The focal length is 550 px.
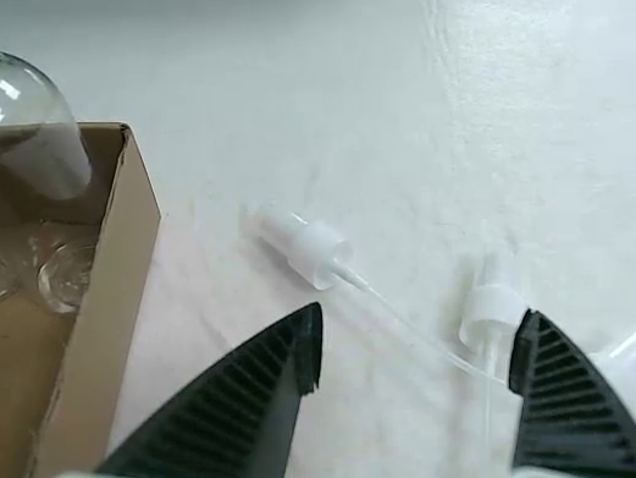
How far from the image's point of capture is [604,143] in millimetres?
259

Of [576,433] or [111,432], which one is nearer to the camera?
[576,433]

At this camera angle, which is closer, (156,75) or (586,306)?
(586,306)

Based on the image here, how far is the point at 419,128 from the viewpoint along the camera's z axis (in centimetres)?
26.7

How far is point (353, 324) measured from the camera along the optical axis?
0.21 meters

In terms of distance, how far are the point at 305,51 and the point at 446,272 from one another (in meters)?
0.15

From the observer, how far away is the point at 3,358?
0.20 meters

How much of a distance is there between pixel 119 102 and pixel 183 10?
0.271ft

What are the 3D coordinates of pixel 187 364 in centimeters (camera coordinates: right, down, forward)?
(-4.6, 4.4, 19.8)

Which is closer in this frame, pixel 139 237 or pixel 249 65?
pixel 139 237

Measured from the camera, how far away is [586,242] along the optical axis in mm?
227

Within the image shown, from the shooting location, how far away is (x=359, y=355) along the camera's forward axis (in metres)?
0.20

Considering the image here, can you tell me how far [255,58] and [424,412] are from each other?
20.6 centimetres

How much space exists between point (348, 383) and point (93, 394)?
82 mm

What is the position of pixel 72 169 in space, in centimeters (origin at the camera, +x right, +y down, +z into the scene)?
(-7.3, -2.1, 16.8)

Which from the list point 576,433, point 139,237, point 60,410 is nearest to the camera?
point 576,433

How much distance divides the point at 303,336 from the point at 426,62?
21.6 cm

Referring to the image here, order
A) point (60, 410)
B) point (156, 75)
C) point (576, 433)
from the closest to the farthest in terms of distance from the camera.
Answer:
point (576, 433) → point (60, 410) → point (156, 75)

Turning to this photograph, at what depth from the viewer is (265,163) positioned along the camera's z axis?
0.839 ft

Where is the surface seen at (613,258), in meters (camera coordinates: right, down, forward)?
(0.120, 0.008, 0.222)

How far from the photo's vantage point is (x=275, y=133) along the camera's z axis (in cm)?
26.7

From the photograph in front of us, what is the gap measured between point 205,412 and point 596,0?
337 millimetres

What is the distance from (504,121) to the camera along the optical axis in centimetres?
26.8
